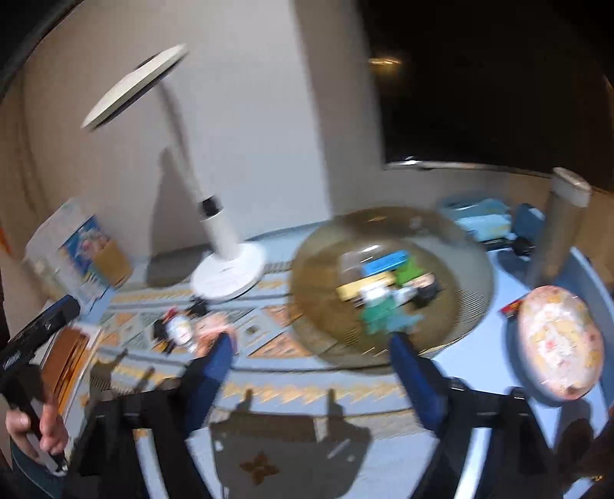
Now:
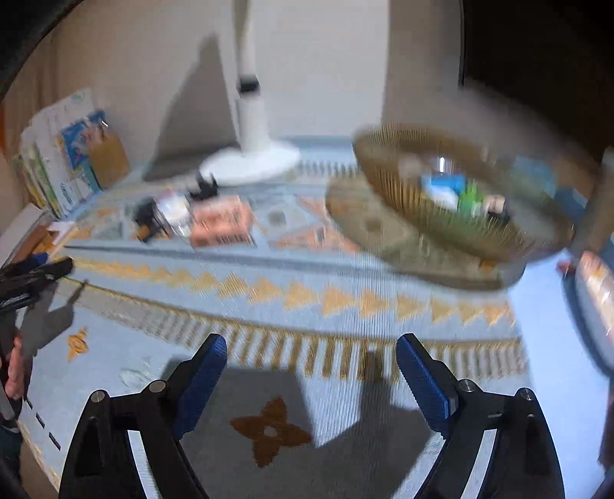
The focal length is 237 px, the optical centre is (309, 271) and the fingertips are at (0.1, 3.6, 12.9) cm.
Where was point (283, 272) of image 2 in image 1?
[259, 376]
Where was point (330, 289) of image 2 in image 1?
[290, 386]
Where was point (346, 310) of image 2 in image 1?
[300, 399]
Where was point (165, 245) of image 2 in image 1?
[178, 356]
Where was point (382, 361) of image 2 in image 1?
[315, 429]
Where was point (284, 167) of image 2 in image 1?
[253, 274]
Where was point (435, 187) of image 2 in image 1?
[373, 274]
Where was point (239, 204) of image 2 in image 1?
[225, 322]
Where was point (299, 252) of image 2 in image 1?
[269, 360]
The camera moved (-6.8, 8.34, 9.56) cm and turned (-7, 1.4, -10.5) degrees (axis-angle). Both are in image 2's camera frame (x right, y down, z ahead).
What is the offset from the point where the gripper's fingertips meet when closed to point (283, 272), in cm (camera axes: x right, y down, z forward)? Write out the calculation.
Same point in image 1: (259, 376)
Lens distortion: too large to triangulate
Depth ~ 18.7 cm
Right of the camera = (x - centre x) * depth / focal length = (283 - 309) * 18.7 / 237 = -2.1 cm
Down from the camera = (y - centre y) * depth / focal length = (272 - 271) * 18.7 / 237 = 0.1 cm
Offset = (right, down, depth) - fingertips = (-2.1, 0.1, 18.7) - (0.1, 3.6, 12.9) = (-2.2, -3.5, 5.8) cm
Between the fingers? no
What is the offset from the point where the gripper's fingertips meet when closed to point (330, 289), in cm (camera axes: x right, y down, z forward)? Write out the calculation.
Same point in image 1: (290, 386)
Lens distortion: too large to triangulate
Depth ~ 17.5 cm
Right of the camera = (x - centre x) * depth / focal length = (330 - 309) * 17.5 / 237 = 1.6 cm
Down from the camera = (y - centre y) * depth / focal length = (289 - 271) * 17.5 / 237 = 1.3 cm
Offset = (right, down, depth) - fingertips = (1.6, 1.3, 17.5) - (0.1, 3.6, 12.9) = (1.5, -2.3, 4.6) cm
Between the fingers? no
